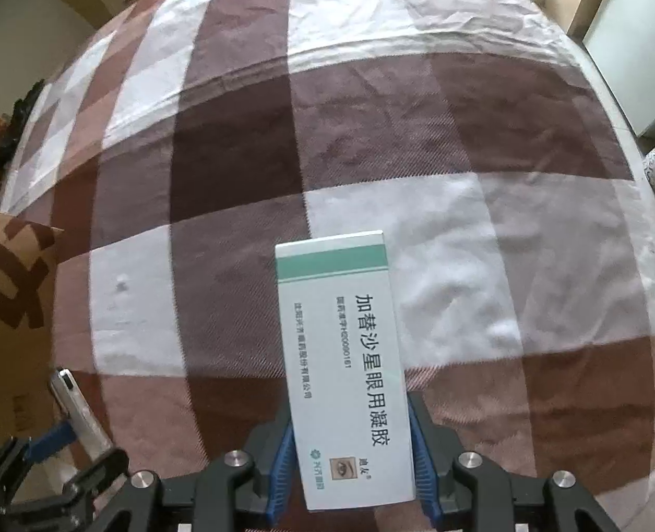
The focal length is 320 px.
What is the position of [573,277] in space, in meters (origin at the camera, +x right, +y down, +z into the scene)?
(0.145, 0.001, 0.150)

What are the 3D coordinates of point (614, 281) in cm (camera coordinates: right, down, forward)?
(17.8, 0.2, 14.1)

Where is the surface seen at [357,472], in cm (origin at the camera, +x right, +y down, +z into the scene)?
(0.9, 6.5, 8.7)

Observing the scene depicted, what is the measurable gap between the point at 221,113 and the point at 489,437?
0.299 meters

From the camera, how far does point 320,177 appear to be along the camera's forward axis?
0.653ft

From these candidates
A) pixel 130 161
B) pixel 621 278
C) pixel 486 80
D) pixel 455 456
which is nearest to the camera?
pixel 455 456

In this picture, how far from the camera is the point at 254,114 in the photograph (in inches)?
8.83

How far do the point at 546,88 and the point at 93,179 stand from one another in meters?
0.426

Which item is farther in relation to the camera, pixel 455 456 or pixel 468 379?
pixel 468 379

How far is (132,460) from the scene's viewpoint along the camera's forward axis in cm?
20.0

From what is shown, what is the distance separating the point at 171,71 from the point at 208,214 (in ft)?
0.676

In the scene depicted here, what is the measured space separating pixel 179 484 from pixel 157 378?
0.164 m

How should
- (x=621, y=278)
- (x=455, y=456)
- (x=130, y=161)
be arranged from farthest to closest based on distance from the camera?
1. (x=130, y=161)
2. (x=621, y=278)
3. (x=455, y=456)

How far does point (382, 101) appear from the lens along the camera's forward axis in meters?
0.201

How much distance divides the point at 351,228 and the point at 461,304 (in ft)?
0.251

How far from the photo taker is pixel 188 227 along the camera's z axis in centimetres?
21.9

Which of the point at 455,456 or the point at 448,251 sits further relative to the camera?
the point at 448,251

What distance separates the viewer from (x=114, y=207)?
0.820ft

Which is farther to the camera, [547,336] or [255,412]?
[255,412]

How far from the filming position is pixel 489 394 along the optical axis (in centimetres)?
15.1

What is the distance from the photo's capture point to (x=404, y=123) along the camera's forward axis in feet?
0.635

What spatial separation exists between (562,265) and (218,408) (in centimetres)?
23.4

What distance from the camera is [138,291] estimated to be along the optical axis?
0.729 feet
